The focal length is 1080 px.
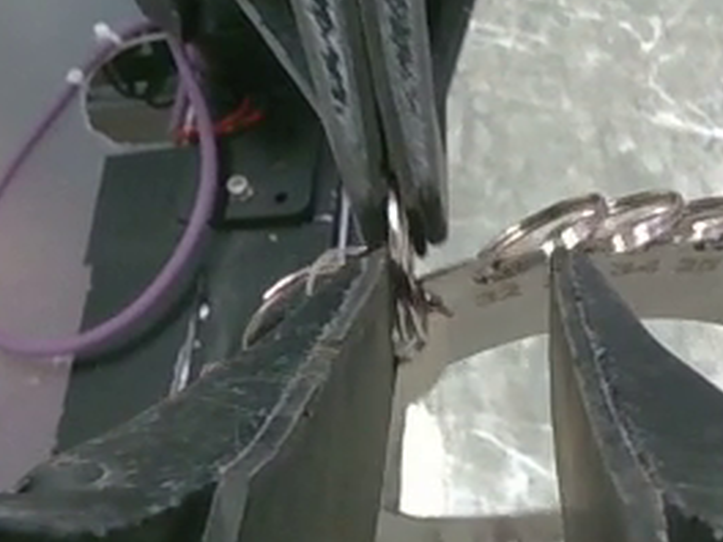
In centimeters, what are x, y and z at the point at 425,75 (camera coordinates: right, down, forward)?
(0.9, -2.6, 14.4)

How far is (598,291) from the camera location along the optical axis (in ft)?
0.405

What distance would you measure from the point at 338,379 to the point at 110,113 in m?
0.516

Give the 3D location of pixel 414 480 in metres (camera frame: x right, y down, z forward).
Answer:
(0.023, 0.086, 0.464)

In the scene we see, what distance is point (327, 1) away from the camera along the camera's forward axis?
0.466 feet

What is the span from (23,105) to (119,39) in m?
0.063

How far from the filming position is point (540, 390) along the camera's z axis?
1.534 feet

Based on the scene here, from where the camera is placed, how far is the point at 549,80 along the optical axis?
547 millimetres

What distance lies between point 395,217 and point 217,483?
76 mm

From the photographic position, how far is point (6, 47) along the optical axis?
0.643 m

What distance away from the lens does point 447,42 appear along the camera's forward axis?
178 millimetres

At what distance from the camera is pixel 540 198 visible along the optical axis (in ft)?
1.685

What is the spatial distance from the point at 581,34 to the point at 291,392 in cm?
49.4

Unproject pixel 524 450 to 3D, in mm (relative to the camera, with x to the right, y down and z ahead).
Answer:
(69, 74, 458)

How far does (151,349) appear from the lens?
0.521 metres

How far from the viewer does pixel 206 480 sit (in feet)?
0.252
